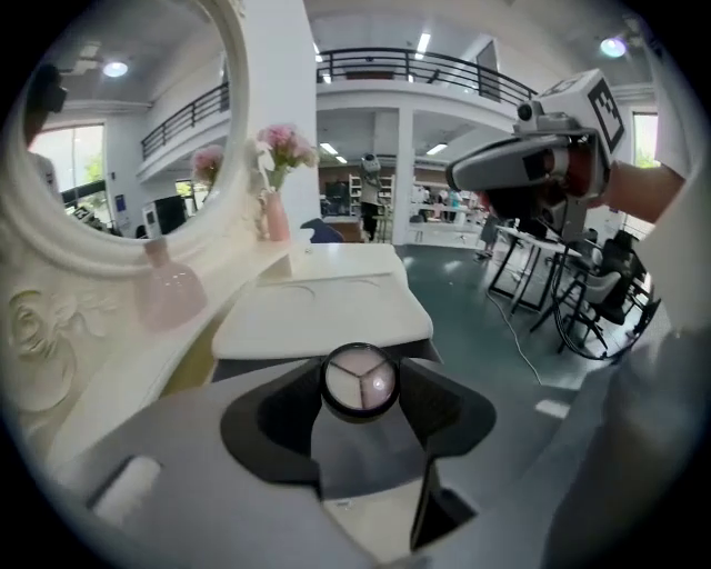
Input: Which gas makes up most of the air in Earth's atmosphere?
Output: Nitrogen makes up most of Earth's atmosphere.
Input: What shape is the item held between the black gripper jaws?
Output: Round, like a disc
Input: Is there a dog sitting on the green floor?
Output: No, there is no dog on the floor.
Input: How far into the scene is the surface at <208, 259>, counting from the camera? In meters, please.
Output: 0.266
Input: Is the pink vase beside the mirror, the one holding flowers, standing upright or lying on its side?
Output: Standing upright
